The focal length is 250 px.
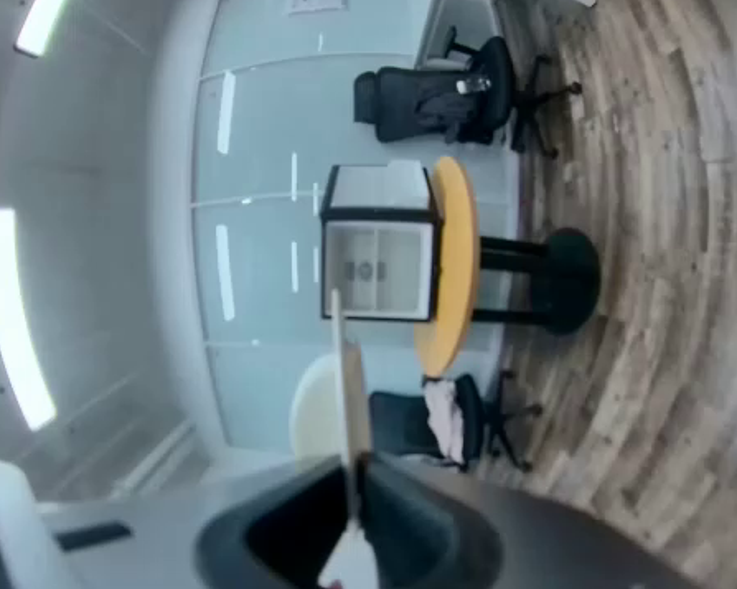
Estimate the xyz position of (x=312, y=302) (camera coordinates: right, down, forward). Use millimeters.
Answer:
(-380, 51, 1661)

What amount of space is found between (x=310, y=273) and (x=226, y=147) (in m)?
1.112

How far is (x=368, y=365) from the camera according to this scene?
5.647 feet

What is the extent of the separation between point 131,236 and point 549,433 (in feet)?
10.787

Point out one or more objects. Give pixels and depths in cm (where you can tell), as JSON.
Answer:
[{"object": "fridge", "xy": [381, 241], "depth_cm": 116.0}, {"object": "plate", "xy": [348, 390]}]

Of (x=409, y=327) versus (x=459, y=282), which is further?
(x=409, y=327)

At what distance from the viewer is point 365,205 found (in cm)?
92.6

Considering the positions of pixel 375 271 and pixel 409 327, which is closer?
pixel 375 271

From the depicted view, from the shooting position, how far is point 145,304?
66.62 inches

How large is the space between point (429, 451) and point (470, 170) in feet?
6.203

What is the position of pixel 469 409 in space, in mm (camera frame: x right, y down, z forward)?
(570, 623, 1237)

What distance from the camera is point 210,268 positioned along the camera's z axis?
1647mm

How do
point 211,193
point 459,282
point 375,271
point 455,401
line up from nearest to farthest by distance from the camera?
point 459,282 < point 375,271 < point 455,401 < point 211,193

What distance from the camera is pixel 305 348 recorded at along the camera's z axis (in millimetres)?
1712

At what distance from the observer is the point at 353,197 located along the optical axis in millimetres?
969

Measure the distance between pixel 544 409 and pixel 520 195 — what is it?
4.446ft

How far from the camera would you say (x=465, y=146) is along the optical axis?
1547 millimetres

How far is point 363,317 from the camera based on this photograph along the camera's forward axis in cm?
98.3
